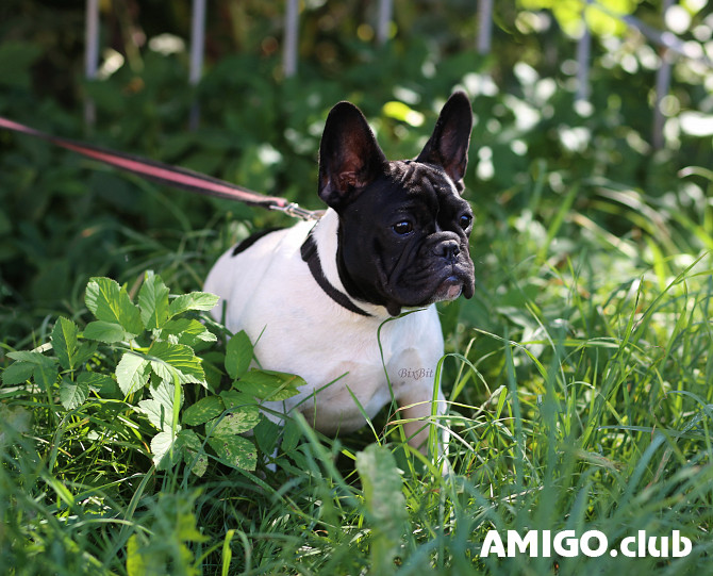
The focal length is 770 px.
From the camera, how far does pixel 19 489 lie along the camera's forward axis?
1.50 meters

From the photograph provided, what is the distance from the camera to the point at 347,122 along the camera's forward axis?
75.1 inches

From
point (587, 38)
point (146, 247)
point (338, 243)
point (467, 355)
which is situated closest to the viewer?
point (338, 243)

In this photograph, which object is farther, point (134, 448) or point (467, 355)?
point (467, 355)

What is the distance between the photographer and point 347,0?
191 inches

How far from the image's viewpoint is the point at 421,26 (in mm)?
4785

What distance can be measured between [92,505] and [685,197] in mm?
3462

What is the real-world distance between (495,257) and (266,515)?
65.7 inches

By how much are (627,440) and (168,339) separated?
46.8 inches

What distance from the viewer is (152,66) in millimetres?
3947

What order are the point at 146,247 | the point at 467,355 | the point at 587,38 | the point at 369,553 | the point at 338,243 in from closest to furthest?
the point at 369,553 → the point at 338,243 → the point at 467,355 → the point at 146,247 → the point at 587,38

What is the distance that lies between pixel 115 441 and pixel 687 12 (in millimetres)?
4331

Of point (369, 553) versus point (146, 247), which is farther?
point (146, 247)

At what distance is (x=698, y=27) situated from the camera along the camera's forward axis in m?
4.54

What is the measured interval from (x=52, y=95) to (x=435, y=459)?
3.83m

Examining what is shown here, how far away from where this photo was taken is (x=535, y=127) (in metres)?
3.91

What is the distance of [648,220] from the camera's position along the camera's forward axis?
12.5 ft

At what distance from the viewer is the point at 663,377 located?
2.27 m

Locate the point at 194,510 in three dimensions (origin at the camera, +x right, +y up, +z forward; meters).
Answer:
(-0.37, -0.51, 1.76)

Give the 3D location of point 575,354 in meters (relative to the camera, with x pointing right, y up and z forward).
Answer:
(0.68, -0.21, 2.41)

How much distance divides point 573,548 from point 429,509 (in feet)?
1.11

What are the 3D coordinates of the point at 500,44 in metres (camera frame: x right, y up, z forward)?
(0.94, 1.58, 5.01)

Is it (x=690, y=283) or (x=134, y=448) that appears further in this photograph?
(x=690, y=283)
